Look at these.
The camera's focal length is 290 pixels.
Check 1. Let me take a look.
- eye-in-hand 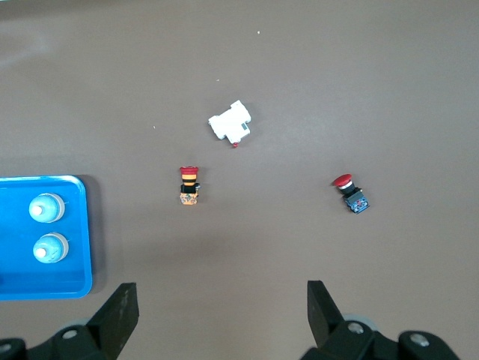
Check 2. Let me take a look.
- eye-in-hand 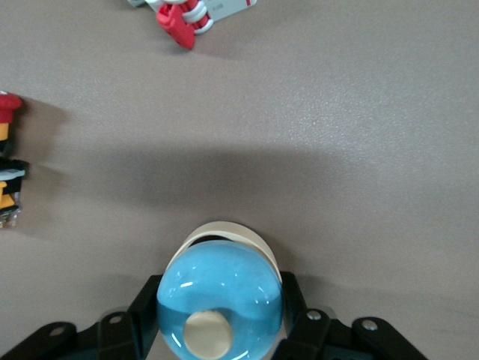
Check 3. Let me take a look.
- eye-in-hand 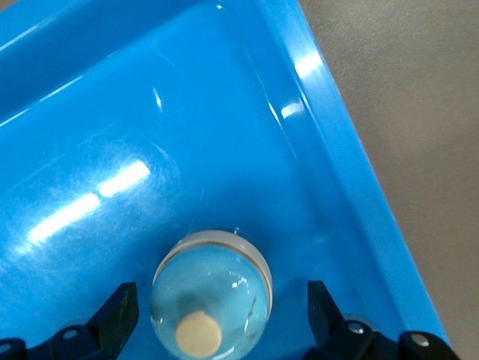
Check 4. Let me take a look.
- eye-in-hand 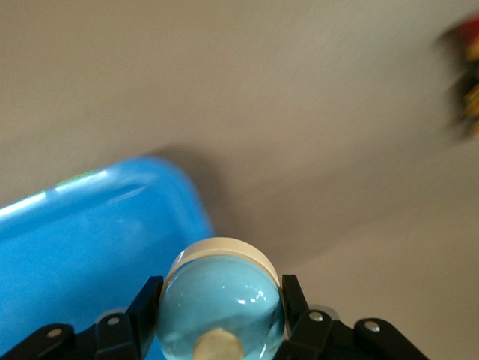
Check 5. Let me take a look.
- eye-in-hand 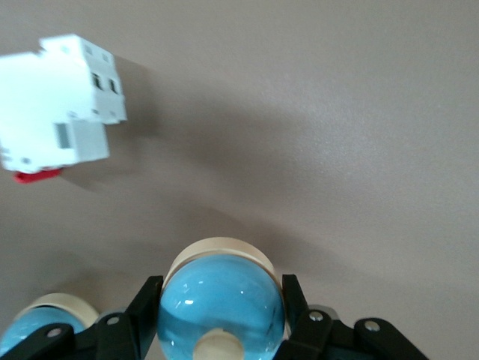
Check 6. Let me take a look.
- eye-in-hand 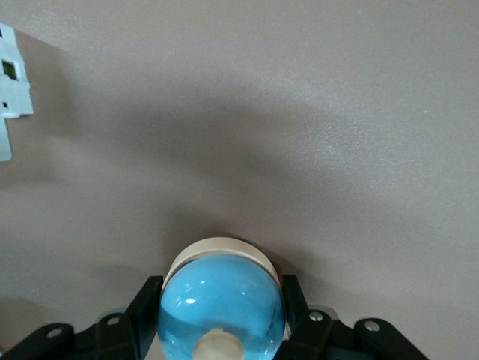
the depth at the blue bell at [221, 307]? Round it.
roughly 12 centimetres
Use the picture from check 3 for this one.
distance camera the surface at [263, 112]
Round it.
roughly 15 centimetres
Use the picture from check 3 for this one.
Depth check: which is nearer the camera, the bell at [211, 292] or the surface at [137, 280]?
the bell at [211, 292]
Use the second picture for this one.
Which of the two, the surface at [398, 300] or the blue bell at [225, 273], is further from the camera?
the surface at [398, 300]
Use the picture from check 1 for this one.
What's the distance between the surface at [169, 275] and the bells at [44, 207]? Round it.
roughly 29 centimetres
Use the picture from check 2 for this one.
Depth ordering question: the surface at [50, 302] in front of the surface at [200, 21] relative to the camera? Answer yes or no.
no
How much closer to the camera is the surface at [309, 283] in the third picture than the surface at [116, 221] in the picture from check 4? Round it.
8 centimetres
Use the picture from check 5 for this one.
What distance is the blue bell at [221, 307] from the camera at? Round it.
roughly 12 centimetres
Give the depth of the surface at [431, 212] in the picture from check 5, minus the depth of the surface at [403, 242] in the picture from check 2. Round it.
5 centimetres
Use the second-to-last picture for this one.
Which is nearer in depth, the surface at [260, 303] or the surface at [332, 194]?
the surface at [260, 303]
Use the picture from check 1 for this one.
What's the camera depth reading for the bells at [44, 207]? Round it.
roughly 59 centimetres
